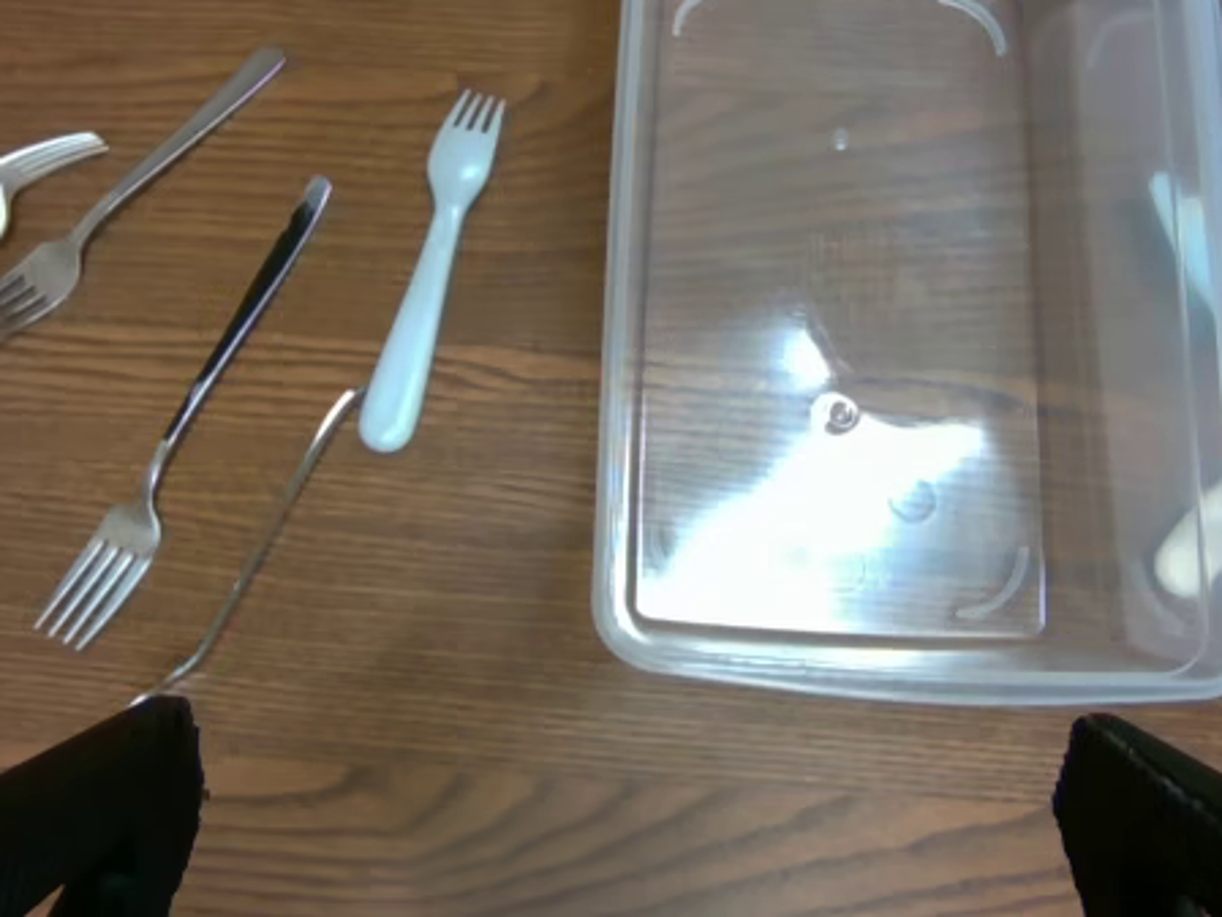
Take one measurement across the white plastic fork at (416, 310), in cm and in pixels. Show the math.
True span ≈ 15.9 cm
Endpoints: (376, 451), (479, 95)
Apparent span = sqrt((479 - 376)^2 + (451 - 95)^2) = 371 px
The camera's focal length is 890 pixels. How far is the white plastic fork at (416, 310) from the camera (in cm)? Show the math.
Distance = focal length * true span / apparent span = 890 * 15.9 / 371 = 38.1 cm
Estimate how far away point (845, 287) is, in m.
0.36
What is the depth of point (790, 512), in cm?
34.4
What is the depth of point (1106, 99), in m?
0.34
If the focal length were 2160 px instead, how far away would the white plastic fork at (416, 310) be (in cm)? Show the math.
Distance = focal length * true span / apparent span = 2160 * 15.9 / 371 = 92.6 cm
